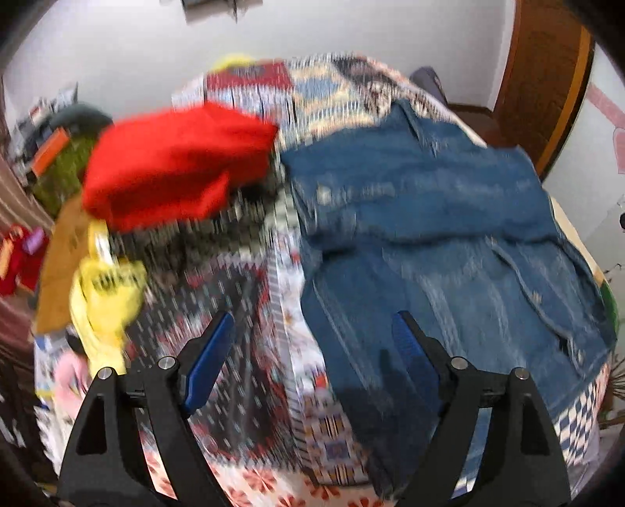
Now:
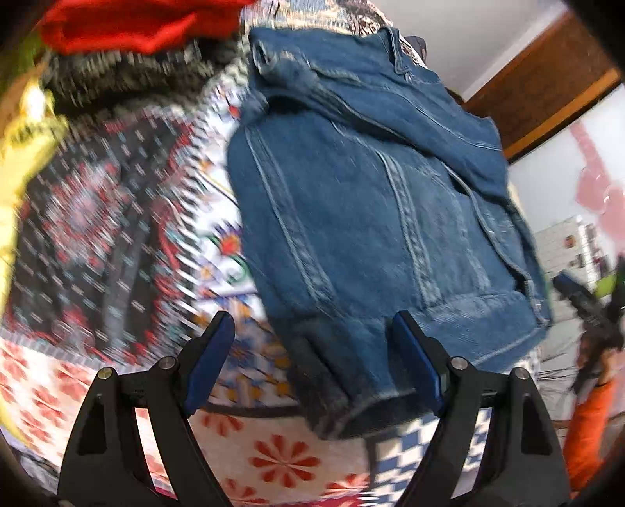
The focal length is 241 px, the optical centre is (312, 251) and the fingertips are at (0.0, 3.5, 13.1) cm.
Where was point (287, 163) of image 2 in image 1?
[350, 310]
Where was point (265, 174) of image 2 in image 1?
[335, 323]
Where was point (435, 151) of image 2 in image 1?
[476, 231]
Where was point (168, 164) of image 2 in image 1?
[257, 319]
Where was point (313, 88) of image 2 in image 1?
[356, 229]
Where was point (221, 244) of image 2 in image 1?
[314, 383]
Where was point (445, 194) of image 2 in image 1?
[485, 296]
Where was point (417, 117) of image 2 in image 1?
[452, 205]
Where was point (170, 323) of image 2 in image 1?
[286, 435]
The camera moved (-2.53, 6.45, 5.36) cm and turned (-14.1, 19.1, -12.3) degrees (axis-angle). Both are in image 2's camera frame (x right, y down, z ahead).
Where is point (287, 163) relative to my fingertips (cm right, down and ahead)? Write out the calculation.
In image 1: (350, 310)
Lens distortion: too large to triangulate
Depth ≈ 15.0 cm
Right of the camera ≈ -1.7 cm
Down from the camera ≈ -5.8 cm
From the fingertips = (right, down, depth) - fingertips = (-1.7, -5.8, 15.0) - (0.0, 3.5, 13.1) = (-1.7, -9.3, 1.9) cm
Between the fingers? no
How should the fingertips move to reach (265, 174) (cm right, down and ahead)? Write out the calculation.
In image 1: (335, 323)
Lens distortion: too large to triangulate
Depth ≈ 15.1 cm
Right of the camera ≈ -3.1 cm
Down from the camera ≈ -5.1 cm
From the fingertips = (right, down, depth) - fingertips = (-3.1, -5.1, 15.1) - (0.0, 3.5, 13.1) = (-3.1, -8.6, 2.0) cm
Between the fingers? no
